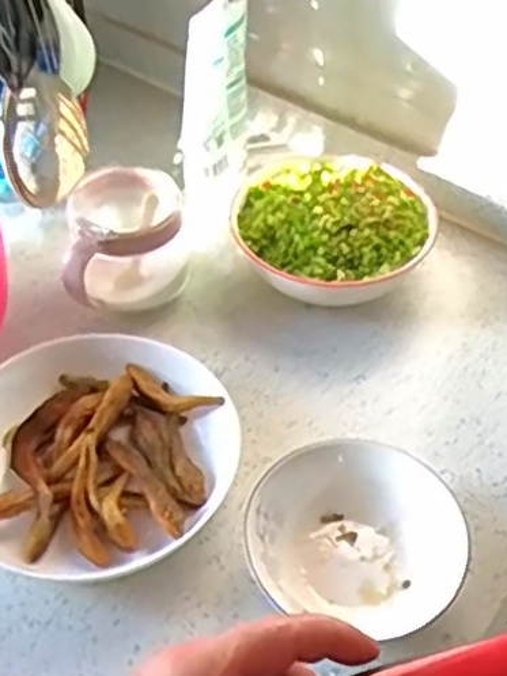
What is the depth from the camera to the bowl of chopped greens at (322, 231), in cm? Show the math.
Opposite edges: (230, 225), (438, 225)
Actual size parallel to the image plane ≈ 18.1 cm
Size in the image = 438 − 230 = 208 px
Focal length ≈ 830 px
Distance = focal length × actual size / size in the image = 830 × 18.1 / 208 = 72.2 cm
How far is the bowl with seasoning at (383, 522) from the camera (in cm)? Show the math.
Opposite edges: (243, 543), (471, 543)
Actual size parallel to the image plane ≈ 14.8 cm
Size in the image = 471 − 243 = 228 px
Distance = focal length × actual size / size in the image = 830 × 14.8 / 228 = 53.9 cm
